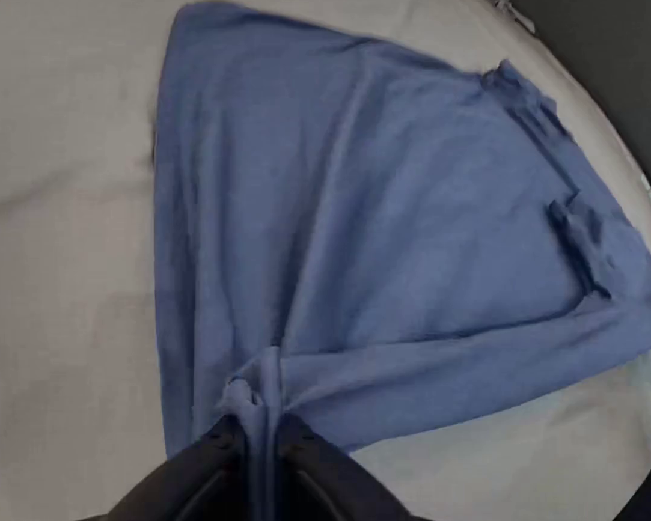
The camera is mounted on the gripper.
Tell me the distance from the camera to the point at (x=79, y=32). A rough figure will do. About 249 mm
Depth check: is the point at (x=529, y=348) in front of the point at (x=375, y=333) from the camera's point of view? No
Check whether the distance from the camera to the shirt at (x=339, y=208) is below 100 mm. No
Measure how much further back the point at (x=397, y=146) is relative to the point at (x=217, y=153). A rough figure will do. About 72 mm
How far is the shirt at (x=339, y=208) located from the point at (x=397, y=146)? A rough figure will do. About 105 mm
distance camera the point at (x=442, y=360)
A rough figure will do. About 190 mm
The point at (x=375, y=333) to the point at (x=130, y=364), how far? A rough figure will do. About 137 mm
